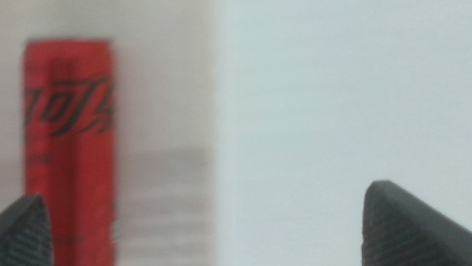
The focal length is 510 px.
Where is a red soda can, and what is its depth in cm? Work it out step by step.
Location: (67, 65)
Endpoints: (25, 161), (113, 160)
Size in pixels = sqrt((113 - 25)^2 + (161 - 160)^2) = 88 px
True size ≈ 4.8 cm
Depth = focal length * true size / size in pixels = 510 * 4.8 / 88 = 27.8 cm
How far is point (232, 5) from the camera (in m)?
0.352
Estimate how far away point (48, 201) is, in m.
0.274
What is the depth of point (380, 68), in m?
0.343
